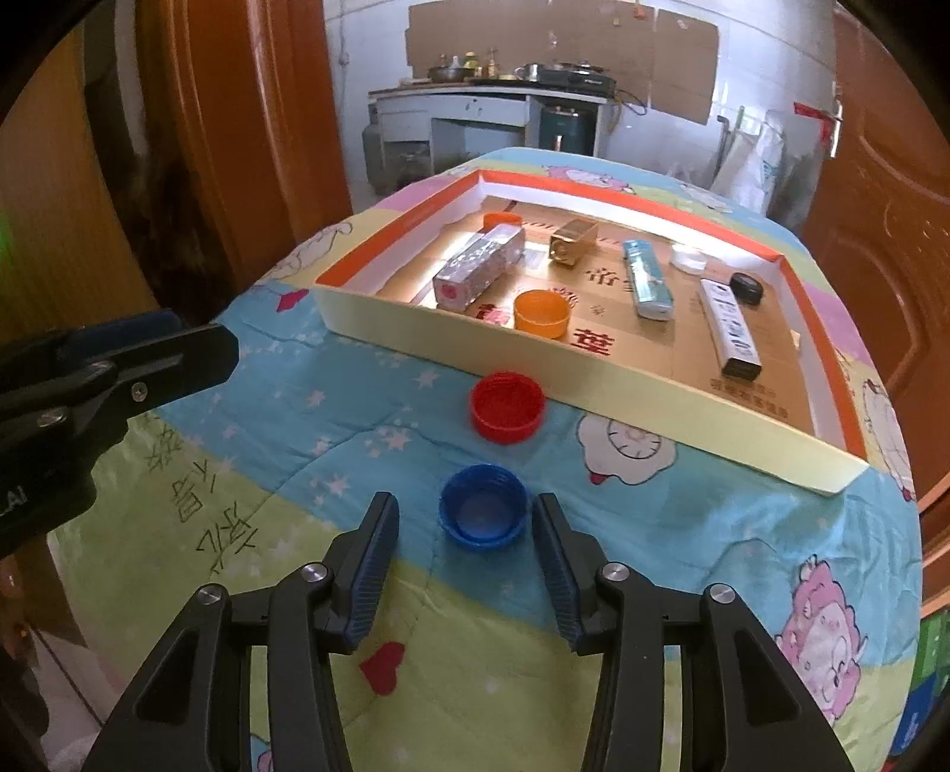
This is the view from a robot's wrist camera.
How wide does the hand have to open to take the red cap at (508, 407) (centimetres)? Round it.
3 centimetres

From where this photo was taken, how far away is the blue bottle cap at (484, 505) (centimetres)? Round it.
13 centimetres

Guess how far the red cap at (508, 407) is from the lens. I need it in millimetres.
151 millimetres

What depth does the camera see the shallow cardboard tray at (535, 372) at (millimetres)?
151 millimetres

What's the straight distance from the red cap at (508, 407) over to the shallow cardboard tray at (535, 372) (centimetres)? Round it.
2 centimetres

